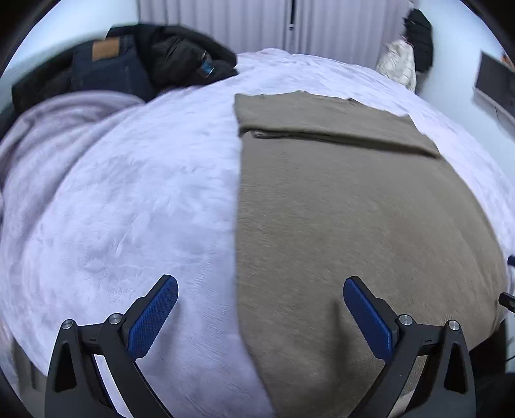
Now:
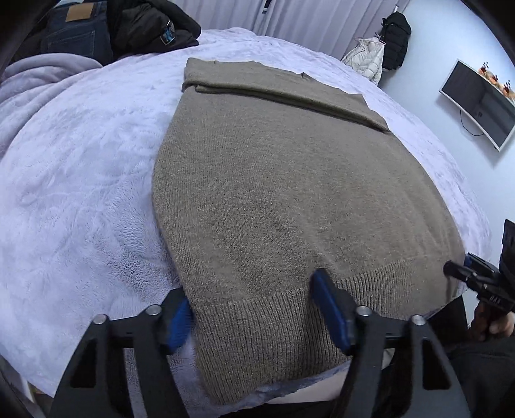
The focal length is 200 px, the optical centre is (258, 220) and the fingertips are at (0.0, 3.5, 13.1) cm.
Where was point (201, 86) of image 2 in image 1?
[258, 132]
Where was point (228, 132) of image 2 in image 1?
[300, 196]
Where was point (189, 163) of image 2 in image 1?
[269, 240]
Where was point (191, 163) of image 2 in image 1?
[271, 240]
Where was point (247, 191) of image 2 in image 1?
[328, 271]
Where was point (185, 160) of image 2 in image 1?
[265, 237]
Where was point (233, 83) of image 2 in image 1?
[290, 126]
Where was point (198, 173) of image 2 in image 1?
[280, 252]
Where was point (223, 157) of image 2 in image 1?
[302, 231]
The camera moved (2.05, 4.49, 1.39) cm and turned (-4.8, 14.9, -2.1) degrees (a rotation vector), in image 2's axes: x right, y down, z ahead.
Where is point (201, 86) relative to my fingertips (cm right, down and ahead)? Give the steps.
Same point in image 1: (258, 132)
Lens distortion: too large to triangulate
Estimated depth ≈ 23.7 cm
Right of the camera ≈ -8.5 cm
Down from the camera ≈ -19.6 cm
From the fingertips = (right, down, depth) − fingertips = (-8.5, -19.6, 23.7) − (0.0, 3.5, 13.1) = (-8.5, -23.1, 10.6) cm
Is that point where the fingertips would close? no
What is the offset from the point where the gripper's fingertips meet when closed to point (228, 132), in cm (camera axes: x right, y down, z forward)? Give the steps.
Same point in image 1: (300, 196)
Lens distortion: too large to triangulate
Estimated depth ≈ 18.1 cm
Right of the camera ≈ -3.0 cm
Down from the camera ≈ -8.6 cm
From the fingertips = (right, down, depth) − fingertips = (-3.0, -8.6, 18.1) − (0.0, 3.5, 13.1) = (-3.0, -12.1, 5.0) cm
Is that point where the fingertips would close? no
